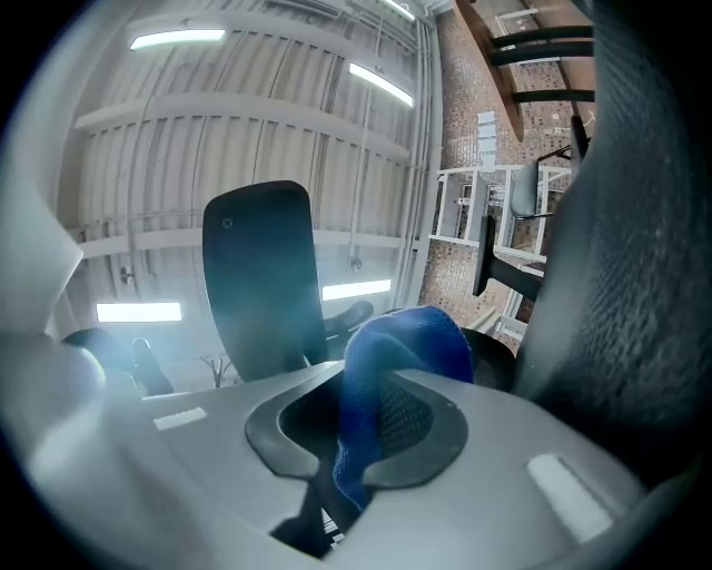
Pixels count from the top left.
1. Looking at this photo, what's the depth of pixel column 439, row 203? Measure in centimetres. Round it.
Depth: 273 centimetres.
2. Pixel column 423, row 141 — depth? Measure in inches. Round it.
Somewhere near 99 inches.
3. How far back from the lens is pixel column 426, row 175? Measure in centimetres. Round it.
Maybe 281 centimetres.
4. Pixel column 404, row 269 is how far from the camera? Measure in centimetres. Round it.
324 centimetres from the camera.
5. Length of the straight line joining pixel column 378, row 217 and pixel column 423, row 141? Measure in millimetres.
approx 1747 millimetres
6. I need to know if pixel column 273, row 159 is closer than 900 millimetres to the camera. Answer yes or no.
No
